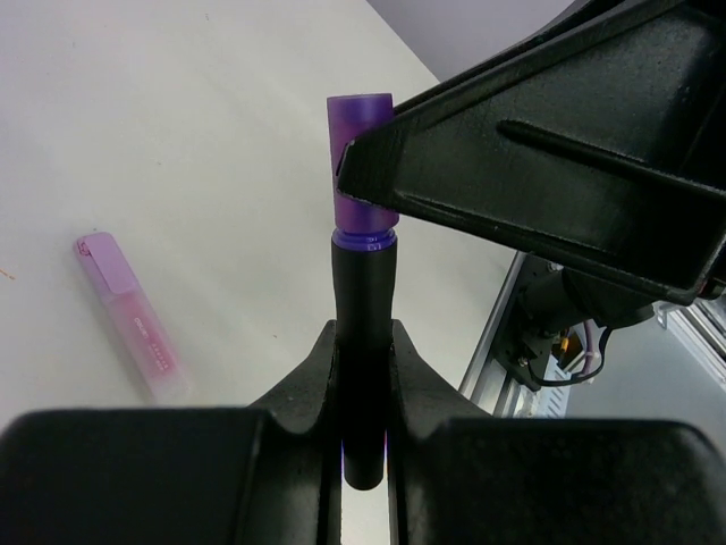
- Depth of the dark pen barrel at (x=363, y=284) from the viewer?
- Approx. 106 mm.
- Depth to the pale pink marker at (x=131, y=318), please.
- Approx. 267 mm.
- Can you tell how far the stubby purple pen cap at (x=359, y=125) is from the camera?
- Approx. 96 mm.
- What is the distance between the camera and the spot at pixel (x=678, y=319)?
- Approx. 769 mm.
